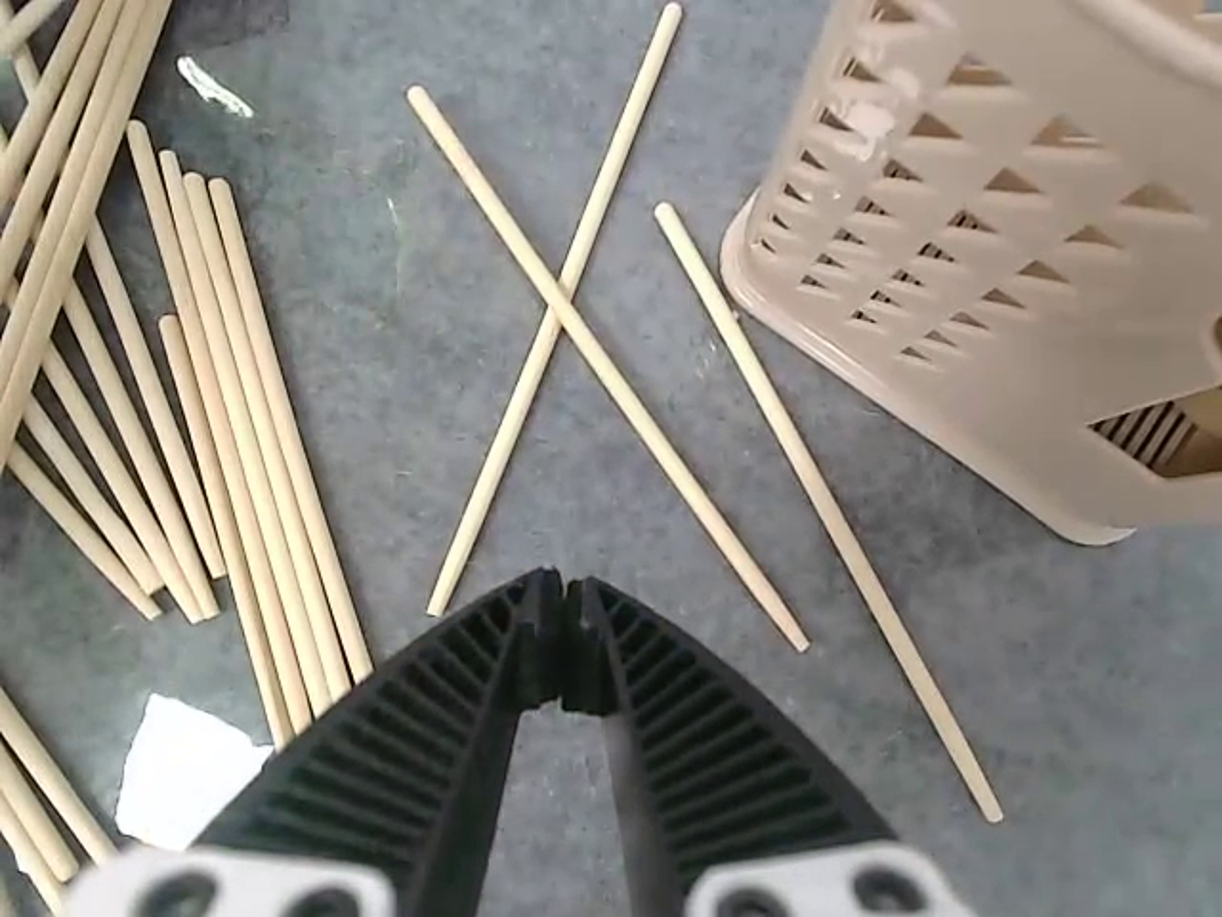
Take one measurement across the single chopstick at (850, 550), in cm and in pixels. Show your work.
Actual size ≈ 19.8 cm
Endpoints: (660, 202), (998, 821)
Size in pixels = √((998 - 660)² + (821 - 202)²) = 705 px
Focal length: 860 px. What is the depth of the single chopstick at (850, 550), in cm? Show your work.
Depth = focal length × actual size / size in pixels = 860 × 19.8 / 705 = 24.2 cm
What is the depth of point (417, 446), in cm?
24.7
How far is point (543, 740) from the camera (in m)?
0.238
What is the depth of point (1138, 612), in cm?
24.7
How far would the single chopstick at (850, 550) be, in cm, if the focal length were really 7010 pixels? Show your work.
Depth = focal length × actual size / size in pixels = 7010 × 19.8 / 705 = 196.9 cm
